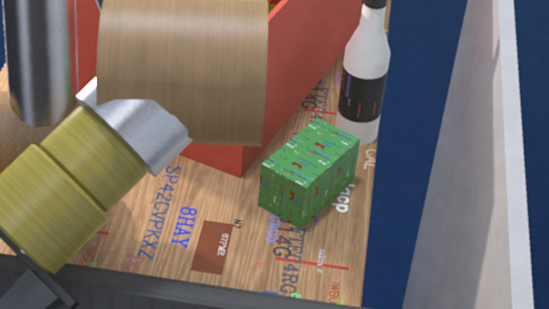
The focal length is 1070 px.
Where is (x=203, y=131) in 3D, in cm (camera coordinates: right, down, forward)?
(-5.0, -1.6, 74.6)

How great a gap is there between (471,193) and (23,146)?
585 millimetres

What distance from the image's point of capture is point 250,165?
1437 millimetres

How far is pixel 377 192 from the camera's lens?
2.822 m

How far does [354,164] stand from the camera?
1408mm

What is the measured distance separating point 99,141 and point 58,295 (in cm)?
10.9

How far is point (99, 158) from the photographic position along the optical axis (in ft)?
2.375

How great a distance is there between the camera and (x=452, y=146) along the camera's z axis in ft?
5.725

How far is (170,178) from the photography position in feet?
4.629

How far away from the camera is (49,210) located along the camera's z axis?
712 mm

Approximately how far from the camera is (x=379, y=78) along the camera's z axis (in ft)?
4.657

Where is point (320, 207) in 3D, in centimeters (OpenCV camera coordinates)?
(5.9, 6.8, 137.5)

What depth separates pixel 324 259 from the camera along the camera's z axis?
131.8 centimetres

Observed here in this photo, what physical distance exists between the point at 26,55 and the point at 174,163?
308mm

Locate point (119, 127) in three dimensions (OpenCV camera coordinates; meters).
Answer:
(-0.105, -0.018, 0.721)

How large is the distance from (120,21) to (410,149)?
2292 millimetres
